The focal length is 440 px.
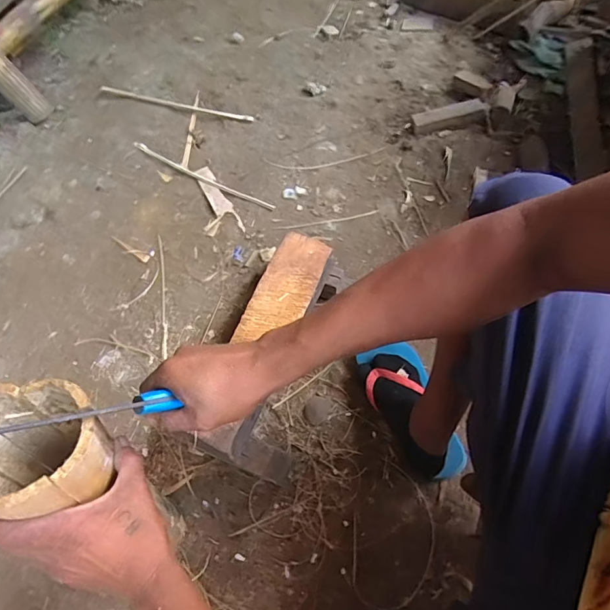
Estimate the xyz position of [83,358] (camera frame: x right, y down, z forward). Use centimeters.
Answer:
(-46.1, 11.3, 90.5)

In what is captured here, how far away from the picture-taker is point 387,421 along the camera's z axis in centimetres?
75.0

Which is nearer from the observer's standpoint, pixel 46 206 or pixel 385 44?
pixel 46 206

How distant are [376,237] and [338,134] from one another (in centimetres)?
43.3

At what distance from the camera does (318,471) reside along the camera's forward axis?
73.7cm

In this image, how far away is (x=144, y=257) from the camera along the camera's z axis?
1066 mm

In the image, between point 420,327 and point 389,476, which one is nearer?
point 420,327

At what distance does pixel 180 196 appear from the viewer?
1.17 metres

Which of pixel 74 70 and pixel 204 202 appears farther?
pixel 74 70

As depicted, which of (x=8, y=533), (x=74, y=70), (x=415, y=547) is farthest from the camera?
(x=74, y=70)

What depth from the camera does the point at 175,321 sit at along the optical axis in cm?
94.1

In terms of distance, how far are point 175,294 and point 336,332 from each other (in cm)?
70.7

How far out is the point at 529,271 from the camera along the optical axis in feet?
1.02

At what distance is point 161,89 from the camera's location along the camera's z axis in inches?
57.06

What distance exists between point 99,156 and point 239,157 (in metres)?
0.40

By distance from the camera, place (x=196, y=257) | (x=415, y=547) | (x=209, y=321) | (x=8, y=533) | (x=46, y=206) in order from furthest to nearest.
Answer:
(x=46, y=206), (x=196, y=257), (x=209, y=321), (x=415, y=547), (x=8, y=533)

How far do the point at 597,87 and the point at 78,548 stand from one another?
1.47 metres

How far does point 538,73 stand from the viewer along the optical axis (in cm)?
132.1

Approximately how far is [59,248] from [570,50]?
150.2 cm

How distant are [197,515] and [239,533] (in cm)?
8.0

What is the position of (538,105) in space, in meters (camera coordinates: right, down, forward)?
(0.635, -0.538, 1.241)

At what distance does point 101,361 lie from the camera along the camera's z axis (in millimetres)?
891

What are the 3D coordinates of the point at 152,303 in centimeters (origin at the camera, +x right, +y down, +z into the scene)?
(-33.9, -0.1, 97.8)
